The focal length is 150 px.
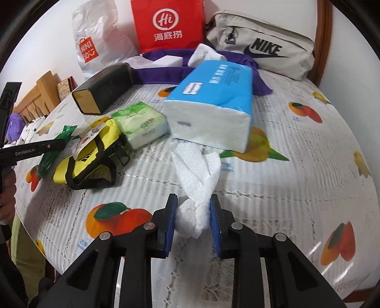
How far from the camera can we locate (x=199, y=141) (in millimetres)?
166

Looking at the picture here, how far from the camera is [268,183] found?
13.4cm

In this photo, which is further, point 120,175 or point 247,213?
point 120,175

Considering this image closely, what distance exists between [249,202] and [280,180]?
1.79 inches

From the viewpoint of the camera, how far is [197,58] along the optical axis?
26.8cm

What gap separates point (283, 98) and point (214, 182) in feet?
0.79

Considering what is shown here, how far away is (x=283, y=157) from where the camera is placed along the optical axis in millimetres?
152

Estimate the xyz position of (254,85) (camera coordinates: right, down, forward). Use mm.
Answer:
(114, -141, 229)

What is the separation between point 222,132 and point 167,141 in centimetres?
6.7

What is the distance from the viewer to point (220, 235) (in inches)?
2.75

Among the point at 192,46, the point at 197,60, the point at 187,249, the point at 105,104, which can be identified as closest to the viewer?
the point at 187,249

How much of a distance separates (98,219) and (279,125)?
10.31 inches

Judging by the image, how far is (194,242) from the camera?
4.20 inches

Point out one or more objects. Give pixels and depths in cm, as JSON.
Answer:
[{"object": "white tissue", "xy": [197, 175], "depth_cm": 13.5}, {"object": "yellow pouch", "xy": [88, 156], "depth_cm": 14.0}, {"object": "blue tissue pack", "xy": [214, 102], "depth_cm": 12.5}, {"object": "small green-and-white tissue packet", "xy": [140, 123], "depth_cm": 15.6}, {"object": "table", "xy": [297, 180], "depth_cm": 13.2}]

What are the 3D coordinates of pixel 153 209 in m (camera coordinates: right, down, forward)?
(-0.036, 0.044, 0.125)

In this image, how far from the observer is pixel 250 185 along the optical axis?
0.13 metres

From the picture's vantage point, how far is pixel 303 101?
0.782ft
